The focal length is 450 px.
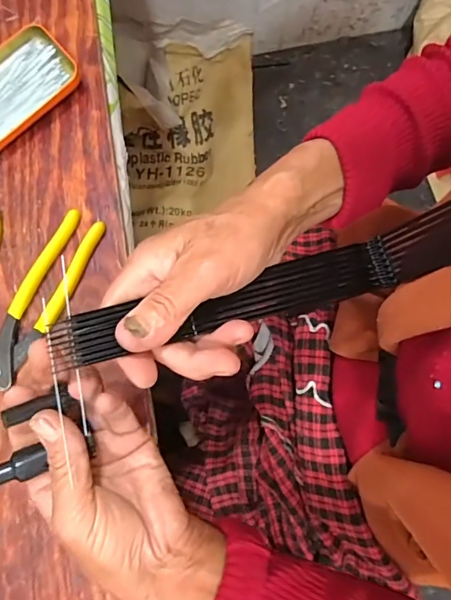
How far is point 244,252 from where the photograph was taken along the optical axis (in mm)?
240

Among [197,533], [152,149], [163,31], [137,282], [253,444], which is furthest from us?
[152,149]

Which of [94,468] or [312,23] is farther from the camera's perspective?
[312,23]

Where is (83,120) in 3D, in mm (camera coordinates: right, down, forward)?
(-134, -170, 407)

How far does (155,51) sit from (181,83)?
0.099 m

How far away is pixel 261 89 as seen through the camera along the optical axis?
1.223 metres

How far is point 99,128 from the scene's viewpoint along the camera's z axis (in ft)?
1.333

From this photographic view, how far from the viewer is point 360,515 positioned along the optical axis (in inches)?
16.81

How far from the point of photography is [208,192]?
1.174 metres

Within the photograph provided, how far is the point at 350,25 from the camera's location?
1189 millimetres

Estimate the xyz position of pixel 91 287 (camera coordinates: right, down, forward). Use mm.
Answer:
(-117, -11, 382)

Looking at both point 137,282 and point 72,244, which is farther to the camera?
point 72,244

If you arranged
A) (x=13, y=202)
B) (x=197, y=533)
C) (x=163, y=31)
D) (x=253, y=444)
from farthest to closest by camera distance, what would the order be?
(x=163, y=31), (x=253, y=444), (x=13, y=202), (x=197, y=533)

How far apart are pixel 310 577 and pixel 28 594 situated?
23.1 centimetres

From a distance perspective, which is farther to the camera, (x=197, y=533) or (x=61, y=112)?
(x=61, y=112)

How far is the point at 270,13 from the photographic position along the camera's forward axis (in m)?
1.068

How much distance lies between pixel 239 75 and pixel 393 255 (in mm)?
992

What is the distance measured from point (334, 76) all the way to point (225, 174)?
42.0 cm

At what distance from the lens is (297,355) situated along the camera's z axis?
455 millimetres

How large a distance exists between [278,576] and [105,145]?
36.8 cm

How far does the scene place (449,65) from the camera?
30.5 centimetres

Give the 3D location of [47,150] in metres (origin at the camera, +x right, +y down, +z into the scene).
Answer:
(-0.168, -0.141, 0.404)

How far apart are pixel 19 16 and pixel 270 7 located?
81.7cm
